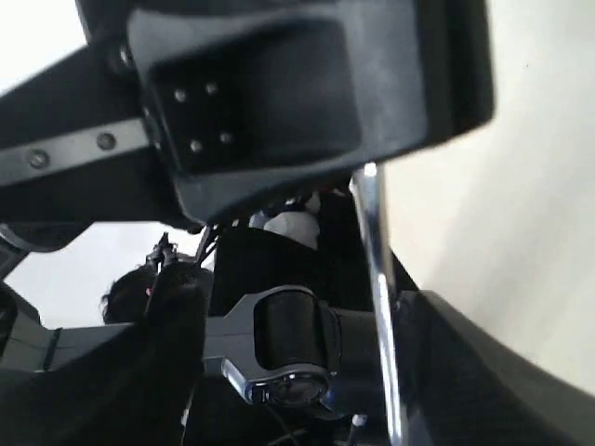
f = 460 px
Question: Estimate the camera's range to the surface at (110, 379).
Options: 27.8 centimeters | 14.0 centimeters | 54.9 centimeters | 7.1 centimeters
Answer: 7.1 centimeters

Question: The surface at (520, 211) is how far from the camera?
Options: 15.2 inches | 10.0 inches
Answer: 15.2 inches

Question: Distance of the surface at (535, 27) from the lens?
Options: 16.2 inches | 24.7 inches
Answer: 16.2 inches

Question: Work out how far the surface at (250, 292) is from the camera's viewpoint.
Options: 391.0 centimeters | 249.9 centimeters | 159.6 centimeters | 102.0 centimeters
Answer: 102.0 centimeters

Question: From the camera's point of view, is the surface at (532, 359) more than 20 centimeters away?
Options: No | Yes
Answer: Yes

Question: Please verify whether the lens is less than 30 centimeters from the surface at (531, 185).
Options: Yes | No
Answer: No

